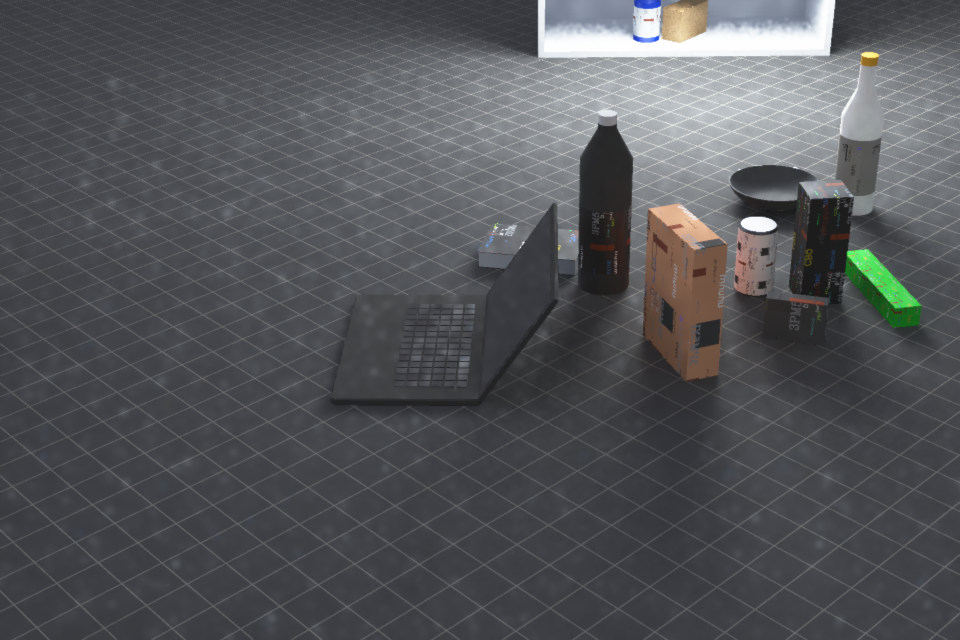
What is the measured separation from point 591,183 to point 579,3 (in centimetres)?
152.8

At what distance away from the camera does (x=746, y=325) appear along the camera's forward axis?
2300 millimetres

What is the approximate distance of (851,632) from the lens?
165.4cm

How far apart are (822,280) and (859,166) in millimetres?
380

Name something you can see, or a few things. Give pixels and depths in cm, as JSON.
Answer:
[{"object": "bottle", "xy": [861, 138], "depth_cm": 258.7}]

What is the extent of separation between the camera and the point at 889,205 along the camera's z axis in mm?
2698

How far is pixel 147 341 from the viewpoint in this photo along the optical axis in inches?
90.24

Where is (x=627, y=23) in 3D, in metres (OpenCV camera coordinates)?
(0.385, -0.774, 3.685)

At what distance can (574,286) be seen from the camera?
243.1cm

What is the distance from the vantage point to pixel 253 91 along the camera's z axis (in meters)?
3.329

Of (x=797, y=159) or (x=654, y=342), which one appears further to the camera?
(x=797, y=159)

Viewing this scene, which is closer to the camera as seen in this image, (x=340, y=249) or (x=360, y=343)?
(x=360, y=343)

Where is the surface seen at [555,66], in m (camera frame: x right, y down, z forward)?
(0.184, -0.619, 3.445)

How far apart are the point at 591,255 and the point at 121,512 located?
0.902m

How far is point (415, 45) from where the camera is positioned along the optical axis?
360.9 centimetres

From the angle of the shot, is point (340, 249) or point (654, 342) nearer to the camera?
point (654, 342)

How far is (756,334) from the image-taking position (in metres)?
2.274

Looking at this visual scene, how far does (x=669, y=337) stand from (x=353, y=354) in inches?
19.44
